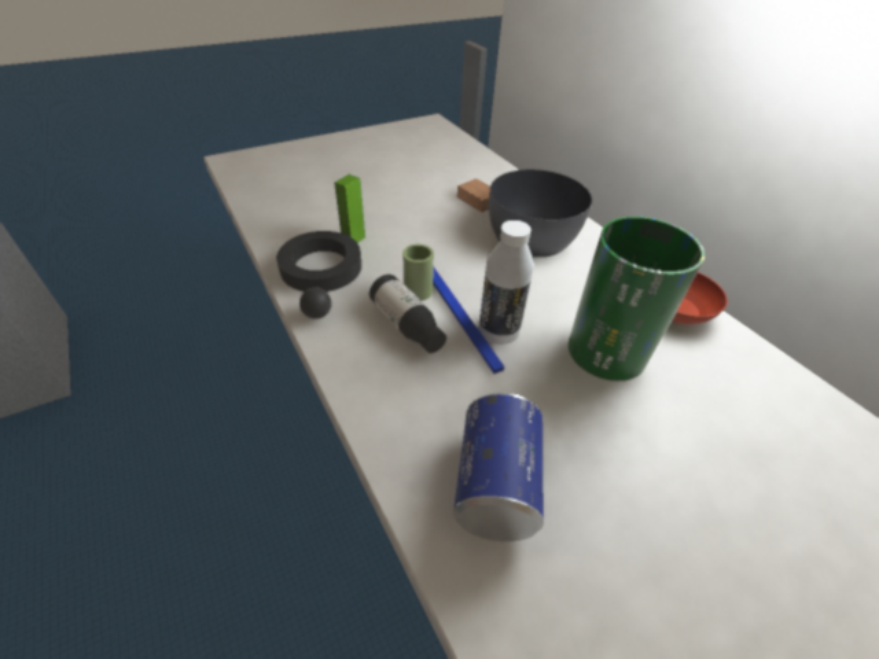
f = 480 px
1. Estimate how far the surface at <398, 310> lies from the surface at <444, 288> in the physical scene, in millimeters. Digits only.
101
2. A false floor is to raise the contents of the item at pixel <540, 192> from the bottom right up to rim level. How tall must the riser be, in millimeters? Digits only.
74
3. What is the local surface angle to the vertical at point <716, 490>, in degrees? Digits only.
90
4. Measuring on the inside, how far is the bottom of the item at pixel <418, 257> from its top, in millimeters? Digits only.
62
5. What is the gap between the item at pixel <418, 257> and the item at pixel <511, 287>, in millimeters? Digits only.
79
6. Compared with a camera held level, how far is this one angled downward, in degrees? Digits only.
44
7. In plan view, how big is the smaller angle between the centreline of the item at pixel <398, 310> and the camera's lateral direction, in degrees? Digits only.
54
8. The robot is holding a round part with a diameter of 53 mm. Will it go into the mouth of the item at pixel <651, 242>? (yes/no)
yes
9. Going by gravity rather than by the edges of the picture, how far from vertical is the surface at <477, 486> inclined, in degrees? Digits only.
56
